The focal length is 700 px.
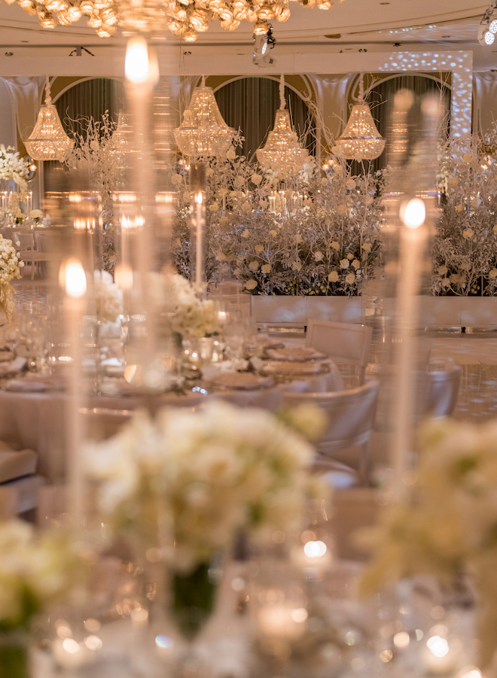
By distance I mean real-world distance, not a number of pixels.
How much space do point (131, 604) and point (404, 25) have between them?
36.1 ft

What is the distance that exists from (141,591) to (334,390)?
2.12m

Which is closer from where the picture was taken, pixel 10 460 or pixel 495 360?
pixel 10 460

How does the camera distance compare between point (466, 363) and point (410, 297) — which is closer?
point (410, 297)

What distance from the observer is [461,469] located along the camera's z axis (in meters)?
0.66

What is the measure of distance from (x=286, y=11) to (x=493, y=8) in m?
3.31

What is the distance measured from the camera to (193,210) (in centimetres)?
408

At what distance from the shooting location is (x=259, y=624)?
84 centimetres

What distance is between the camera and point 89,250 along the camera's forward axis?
3896 mm

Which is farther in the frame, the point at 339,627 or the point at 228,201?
the point at 228,201

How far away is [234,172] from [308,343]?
4.13m

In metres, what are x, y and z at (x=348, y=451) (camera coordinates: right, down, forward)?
(0.39, 0.44, 2.70)

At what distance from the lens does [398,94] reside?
1429 centimetres

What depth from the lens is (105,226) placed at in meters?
8.07

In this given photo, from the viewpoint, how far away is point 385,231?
22.3 ft

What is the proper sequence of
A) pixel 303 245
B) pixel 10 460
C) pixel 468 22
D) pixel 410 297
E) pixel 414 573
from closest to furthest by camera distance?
pixel 414 573 < pixel 410 297 < pixel 10 460 < pixel 303 245 < pixel 468 22

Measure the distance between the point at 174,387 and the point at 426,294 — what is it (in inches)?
193

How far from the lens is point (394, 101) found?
14.8 m

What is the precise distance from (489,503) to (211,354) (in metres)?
2.29

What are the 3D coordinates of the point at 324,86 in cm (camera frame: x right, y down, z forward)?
(146, -485, 1345)

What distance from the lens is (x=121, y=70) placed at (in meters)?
0.82

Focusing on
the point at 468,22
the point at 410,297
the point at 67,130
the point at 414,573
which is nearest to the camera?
the point at 414,573

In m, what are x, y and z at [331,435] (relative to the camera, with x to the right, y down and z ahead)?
(0.28, 0.33, 2.36)
